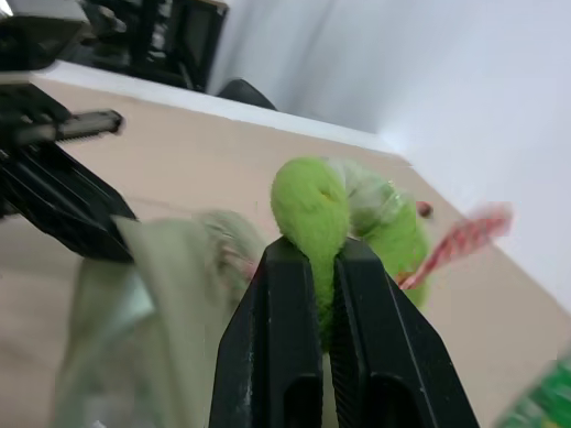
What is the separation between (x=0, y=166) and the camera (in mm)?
175

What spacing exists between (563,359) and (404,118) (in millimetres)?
638

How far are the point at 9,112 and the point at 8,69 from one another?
0.061 feet

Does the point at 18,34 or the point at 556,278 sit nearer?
the point at 18,34

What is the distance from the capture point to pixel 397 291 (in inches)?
2.95

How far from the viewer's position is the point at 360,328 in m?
0.067

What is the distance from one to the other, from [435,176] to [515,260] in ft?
0.713

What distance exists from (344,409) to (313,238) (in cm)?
3.0

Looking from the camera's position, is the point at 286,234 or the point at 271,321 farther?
the point at 286,234

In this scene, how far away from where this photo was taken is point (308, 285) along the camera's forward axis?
0.073m

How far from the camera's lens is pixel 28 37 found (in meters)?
0.164

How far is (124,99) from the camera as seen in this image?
0.662 m

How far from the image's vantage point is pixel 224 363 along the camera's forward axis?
0.065 m

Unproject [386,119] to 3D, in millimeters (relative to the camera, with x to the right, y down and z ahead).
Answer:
(212, -199, 914)

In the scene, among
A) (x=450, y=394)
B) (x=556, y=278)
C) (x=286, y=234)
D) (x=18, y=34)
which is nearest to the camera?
(x=450, y=394)

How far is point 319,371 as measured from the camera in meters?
0.061

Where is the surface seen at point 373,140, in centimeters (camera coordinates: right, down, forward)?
(18.3, -15.4, 91.2)

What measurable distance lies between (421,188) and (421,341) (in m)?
0.769

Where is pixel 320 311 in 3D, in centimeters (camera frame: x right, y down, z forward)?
(0.6, 1.8, 8.1)

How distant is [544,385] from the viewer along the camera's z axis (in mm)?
318

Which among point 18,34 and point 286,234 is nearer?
point 286,234

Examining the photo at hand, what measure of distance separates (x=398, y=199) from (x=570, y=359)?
274mm

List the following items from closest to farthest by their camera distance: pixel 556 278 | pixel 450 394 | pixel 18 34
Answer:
pixel 450 394
pixel 18 34
pixel 556 278
